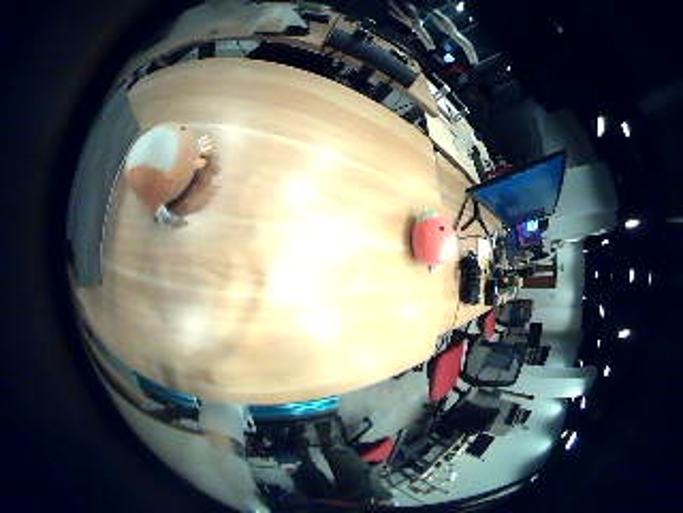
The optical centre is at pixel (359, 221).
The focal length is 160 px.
Q1. As seen in the photo, which lies farther from the camera: the spot at (x=378, y=313) or the spot at (x=402, y=261)? Return JSON.
A1. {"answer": "spot at (x=402, y=261)"}

Q2. Which object has the greater depth, the spot at (x=274, y=135) or the spot at (x=430, y=99)? Return JSON.
A2. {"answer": "spot at (x=430, y=99)"}

Q3. hey which is further back, the spot at (x=240, y=313) or the spot at (x=485, y=225)
Return JSON.
A3. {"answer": "spot at (x=485, y=225)"}

Q4. The spot at (x=304, y=163) is less than 19 cm from camera, true? Return JSON.
A4. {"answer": false}

